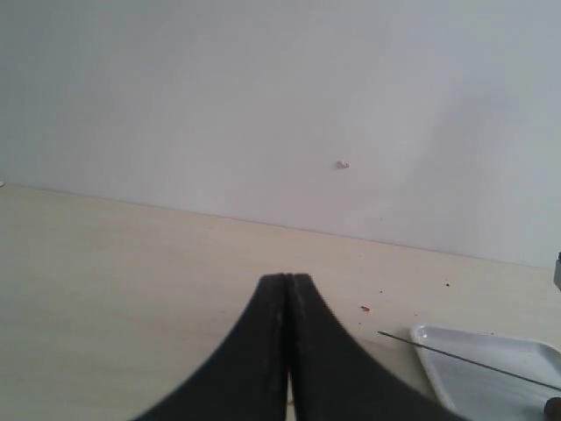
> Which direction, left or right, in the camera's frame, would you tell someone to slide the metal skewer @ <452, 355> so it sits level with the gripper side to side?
left
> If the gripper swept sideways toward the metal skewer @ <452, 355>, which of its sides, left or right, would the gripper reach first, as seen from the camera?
left
